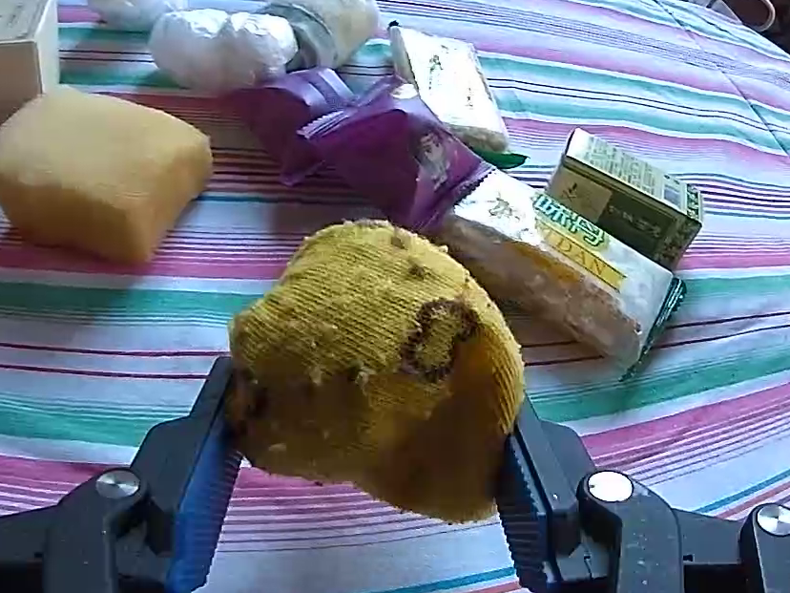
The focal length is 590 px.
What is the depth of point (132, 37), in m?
0.295
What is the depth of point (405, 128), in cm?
20.8
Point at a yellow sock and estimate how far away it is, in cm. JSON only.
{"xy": [375, 366], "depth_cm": 8.9}
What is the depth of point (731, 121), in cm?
37.1
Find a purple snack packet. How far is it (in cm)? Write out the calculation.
Pixel: (391, 150)
Edges: (350, 107), (450, 207)
Size in pixels = sqrt((450 - 350)^2 + (207 - 107)^2) = 141 px
Real size: about 5.2 cm
Depth = focal length * real size / size in pixels = 590 * 5.2 / 141 = 21.8 cm
